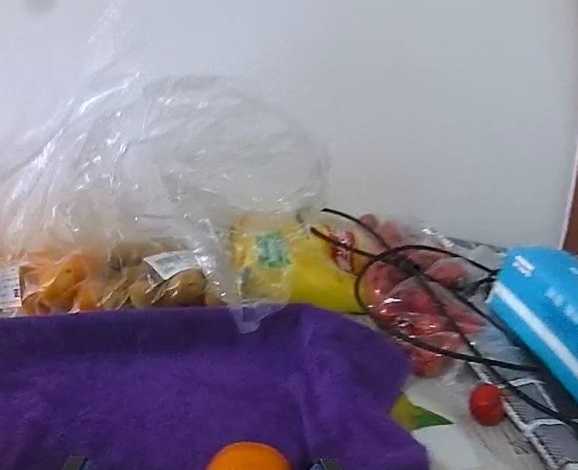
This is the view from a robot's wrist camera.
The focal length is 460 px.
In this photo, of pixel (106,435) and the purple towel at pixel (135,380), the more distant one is the purple towel at pixel (135,380).
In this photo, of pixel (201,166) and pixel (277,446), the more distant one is pixel (201,166).
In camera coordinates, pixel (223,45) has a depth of 418mm.
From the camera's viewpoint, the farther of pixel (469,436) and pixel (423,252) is pixel (423,252).
